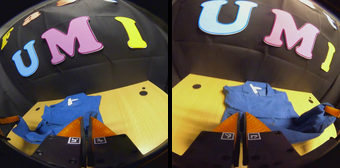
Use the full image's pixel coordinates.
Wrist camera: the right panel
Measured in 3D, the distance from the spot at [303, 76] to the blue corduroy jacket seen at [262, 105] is 15.7 inches.
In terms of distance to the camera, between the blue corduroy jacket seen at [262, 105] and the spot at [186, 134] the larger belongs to the blue corduroy jacket seen at [262, 105].
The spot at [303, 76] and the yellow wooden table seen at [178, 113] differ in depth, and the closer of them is the yellow wooden table seen at [178, 113].
